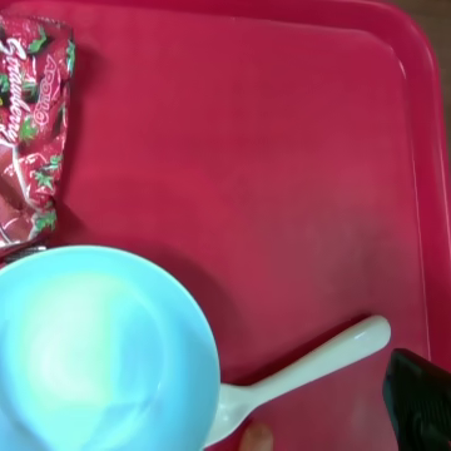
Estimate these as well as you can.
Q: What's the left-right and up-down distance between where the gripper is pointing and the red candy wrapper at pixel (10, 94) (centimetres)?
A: 8.8 cm to the left, then 4.3 cm up
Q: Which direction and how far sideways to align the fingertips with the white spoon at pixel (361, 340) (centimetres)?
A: 10.5 cm to the right
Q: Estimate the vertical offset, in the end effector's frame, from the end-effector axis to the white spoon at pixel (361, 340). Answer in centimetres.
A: 9.9 cm down
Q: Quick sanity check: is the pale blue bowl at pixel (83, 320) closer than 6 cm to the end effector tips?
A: no
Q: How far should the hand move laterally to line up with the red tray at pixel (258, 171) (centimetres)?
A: 4.2 cm to the right
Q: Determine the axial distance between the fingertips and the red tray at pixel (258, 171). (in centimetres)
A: 16.7 cm
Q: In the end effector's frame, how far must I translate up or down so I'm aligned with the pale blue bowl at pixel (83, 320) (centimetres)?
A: 6.4 cm down
